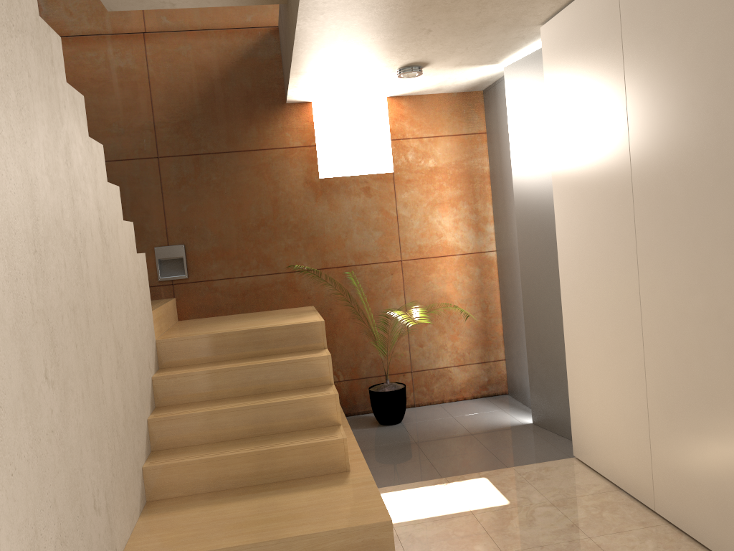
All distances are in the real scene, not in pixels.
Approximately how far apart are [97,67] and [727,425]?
4.61 meters

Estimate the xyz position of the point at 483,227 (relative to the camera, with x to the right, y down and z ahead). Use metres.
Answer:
(0.96, -0.40, 5.25)

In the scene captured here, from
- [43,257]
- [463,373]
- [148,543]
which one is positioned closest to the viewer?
[43,257]

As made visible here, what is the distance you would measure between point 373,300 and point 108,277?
99.6 inches

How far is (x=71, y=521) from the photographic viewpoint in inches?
83.8

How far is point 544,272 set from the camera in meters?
4.18

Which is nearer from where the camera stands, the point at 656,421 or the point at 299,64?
the point at 656,421

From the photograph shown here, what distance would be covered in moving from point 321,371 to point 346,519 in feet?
3.80

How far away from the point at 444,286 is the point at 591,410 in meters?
1.97

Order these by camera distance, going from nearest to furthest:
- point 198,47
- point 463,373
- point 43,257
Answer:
point 43,257 < point 198,47 < point 463,373

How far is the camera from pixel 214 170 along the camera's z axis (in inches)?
193

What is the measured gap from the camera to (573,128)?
10.9 ft

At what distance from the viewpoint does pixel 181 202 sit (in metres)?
4.87

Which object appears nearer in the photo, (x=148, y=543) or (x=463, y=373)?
(x=148, y=543)

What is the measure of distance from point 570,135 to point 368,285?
222 centimetres

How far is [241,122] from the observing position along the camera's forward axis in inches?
193

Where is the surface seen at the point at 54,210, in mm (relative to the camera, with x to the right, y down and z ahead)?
(-1127, -234, 2295)

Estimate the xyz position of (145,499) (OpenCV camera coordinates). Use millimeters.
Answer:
(-1120, 1131, 3209)

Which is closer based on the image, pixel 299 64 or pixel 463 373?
pixel 299 64

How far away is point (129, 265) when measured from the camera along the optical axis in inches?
134

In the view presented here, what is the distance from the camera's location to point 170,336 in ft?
13.2

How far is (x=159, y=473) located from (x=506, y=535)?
5.68 feet

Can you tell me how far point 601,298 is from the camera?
3231 millimetres
